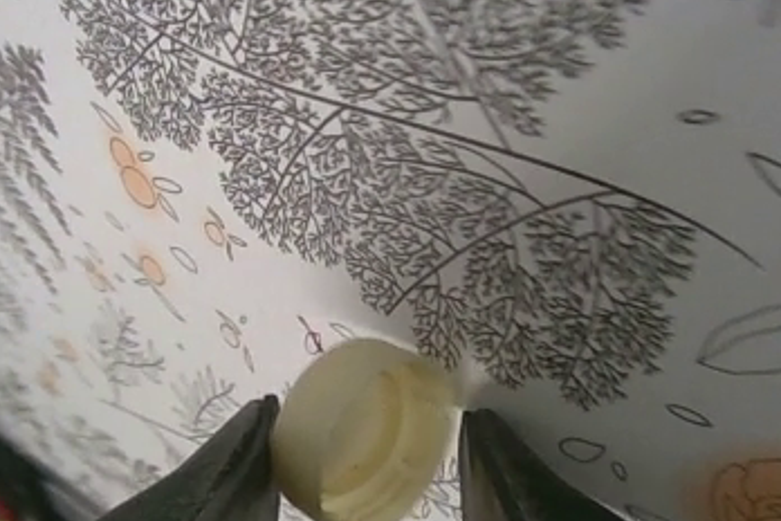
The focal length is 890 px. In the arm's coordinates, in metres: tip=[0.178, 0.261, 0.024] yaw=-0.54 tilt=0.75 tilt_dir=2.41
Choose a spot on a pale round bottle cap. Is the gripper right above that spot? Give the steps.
Pale round bottle cap: pixel (364, 423)
Going straight down, the gripper lands at: (371, 422)
Error right in the image ~ 0.003 m
Error up in the image ~ 0.007 m
Image right, in the arm's axes = (cos(yaw), sin(yaw)) = (cos(-0.54), sin(-0.54)) = (0.858, -0.514)
Image up, in the arm's axes = (-sin(yaw), cos(yaw)) = (0.514, 0.858)
Move = error right * image right + error up * image up = 0.003 * (0.858, -0.514) + 0.007 * (0.514, 0.858) = (0.006, 0.004) m
Goal = tip + move = (0.178, 0.261) + (0.006, 0.004) = (0.184, 0.265) m
Length of the move = sqrt(0.006**2 + 0.004**2) = 0.007 m
Lined up (within 0.02 m)? 0.007 < 0.02, so yes
